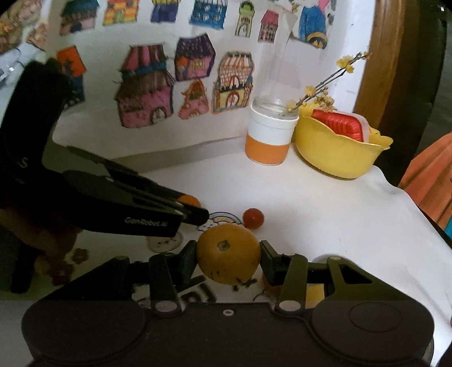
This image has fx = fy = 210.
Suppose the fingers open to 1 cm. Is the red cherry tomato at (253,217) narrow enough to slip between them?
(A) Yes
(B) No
B
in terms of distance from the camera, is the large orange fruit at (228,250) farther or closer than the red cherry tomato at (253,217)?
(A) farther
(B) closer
B
